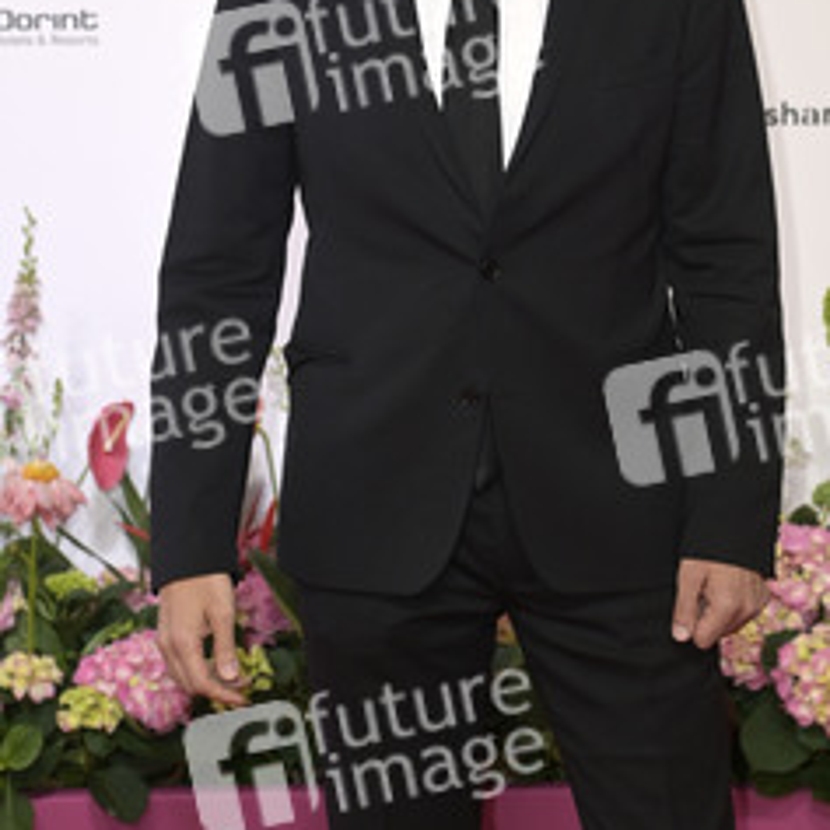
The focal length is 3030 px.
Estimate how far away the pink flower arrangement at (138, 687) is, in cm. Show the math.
Endpoints: (115, 640), (163, 733)
True size ≈ 11.1 cm
Size in the image = √((163 − 115)² + (733 − 640)²) = 105 px
Depth = focal length × true size ÷ size in the image = 3030 × 11.1 ÷ 105 = 320.3 cm
